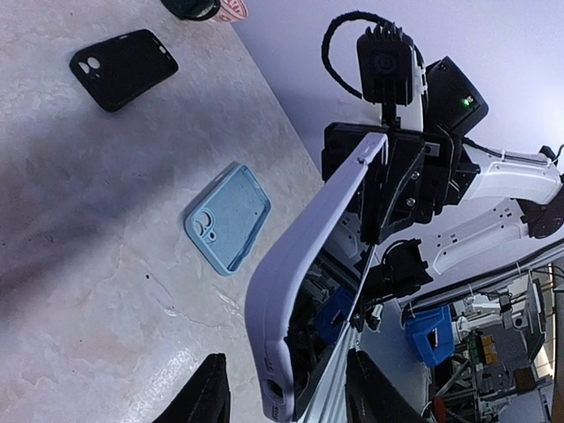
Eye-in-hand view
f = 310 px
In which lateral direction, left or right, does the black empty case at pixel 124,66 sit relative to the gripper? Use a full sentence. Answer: Relative to my fingers, the black empty case at pixel 124,66 is on my left.
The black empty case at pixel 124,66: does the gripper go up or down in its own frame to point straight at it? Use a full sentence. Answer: In the gripper frame, pointing straight at the black empty case at pixel 124,66 requires the gripper to move up.
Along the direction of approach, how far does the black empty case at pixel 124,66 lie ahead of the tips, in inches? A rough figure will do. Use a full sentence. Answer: Along where the gripper points, the separation between its tips and the black empty case at pixel 124,66 is 10 inches.
